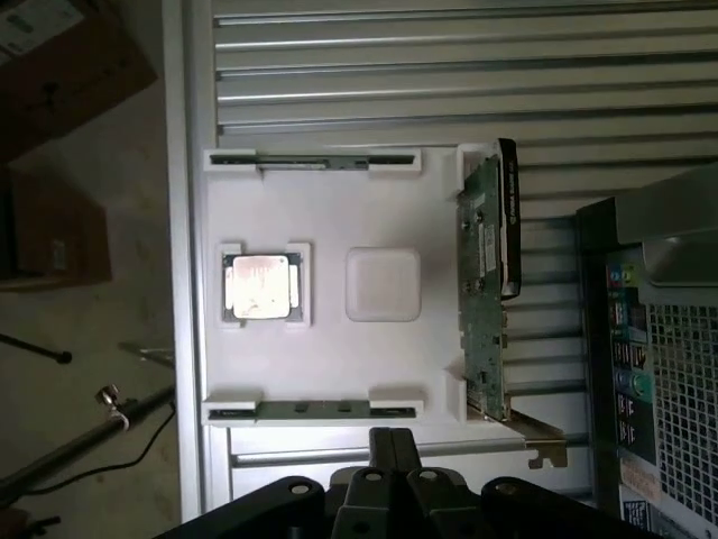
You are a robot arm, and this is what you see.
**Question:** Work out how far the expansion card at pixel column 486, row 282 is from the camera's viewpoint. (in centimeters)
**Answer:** Depth: 25.5 centimeters.

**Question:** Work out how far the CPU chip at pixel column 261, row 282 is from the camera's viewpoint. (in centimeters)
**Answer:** Depth: 29.8 centimeters.

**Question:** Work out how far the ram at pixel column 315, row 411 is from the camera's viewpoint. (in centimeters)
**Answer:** Depth: 29.3 centimeters.

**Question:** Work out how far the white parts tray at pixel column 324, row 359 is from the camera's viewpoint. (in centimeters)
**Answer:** Depth: 31.0 centimeters.

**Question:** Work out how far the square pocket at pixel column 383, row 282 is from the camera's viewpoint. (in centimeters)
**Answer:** Depth: 16.9 centimeters.

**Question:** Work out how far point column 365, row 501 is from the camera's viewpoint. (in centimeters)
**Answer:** Depth: 9.4 centimeters.

